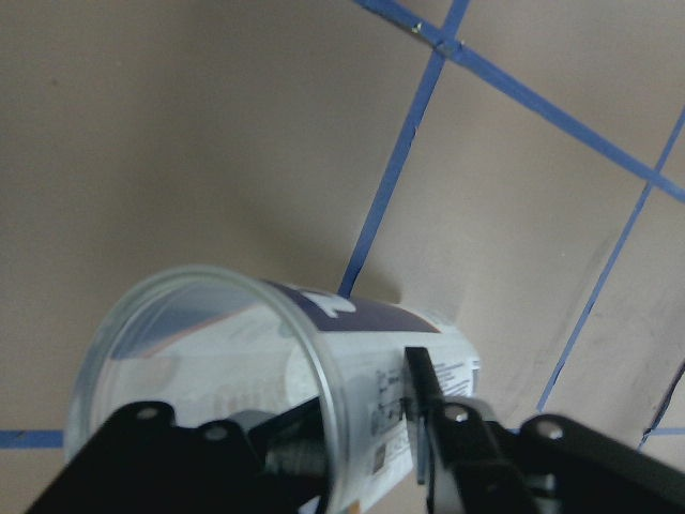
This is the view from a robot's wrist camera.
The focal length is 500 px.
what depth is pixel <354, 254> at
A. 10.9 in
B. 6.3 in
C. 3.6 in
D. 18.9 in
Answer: A.
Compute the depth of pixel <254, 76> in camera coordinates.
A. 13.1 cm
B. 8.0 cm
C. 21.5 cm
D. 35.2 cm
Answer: C.
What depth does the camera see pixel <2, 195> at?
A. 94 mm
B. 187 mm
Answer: B.
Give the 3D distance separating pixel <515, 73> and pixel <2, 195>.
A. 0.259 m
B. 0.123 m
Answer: A.
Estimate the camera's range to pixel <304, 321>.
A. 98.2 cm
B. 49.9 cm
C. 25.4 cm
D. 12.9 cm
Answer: D.
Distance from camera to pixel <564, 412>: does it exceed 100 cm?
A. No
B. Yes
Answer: A.
